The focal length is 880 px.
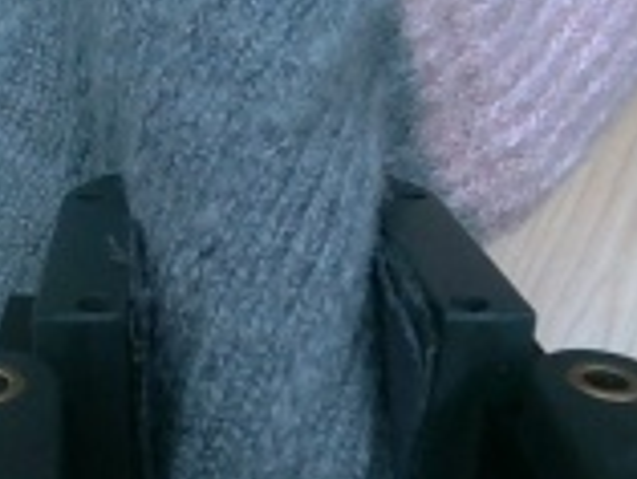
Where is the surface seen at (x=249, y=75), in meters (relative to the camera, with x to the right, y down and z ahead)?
(-0.007, -0.016, 0.087)

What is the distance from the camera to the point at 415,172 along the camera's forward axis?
11.3cm

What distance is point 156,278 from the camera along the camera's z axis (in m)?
0.09

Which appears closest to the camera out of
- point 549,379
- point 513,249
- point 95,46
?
point 549,379

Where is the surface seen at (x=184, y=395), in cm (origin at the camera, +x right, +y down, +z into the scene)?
(-1.3, 1.5, 8.2)

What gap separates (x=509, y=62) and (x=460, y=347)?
0.04 m

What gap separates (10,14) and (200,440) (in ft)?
0.20

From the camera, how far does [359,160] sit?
0.294 ft

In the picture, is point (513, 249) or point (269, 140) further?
point (513, 249)

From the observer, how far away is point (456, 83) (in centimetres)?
10.9

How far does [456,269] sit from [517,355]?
1.0cm

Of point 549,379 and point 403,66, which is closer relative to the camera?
point 549,379

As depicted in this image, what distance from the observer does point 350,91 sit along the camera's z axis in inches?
3.60

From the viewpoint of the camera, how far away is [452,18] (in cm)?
10.5

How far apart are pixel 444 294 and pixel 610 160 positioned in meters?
0.17

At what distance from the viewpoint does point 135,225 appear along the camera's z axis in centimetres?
8.8

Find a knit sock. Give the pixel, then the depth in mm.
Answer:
(277,123), 86 mm

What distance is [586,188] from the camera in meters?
0.23
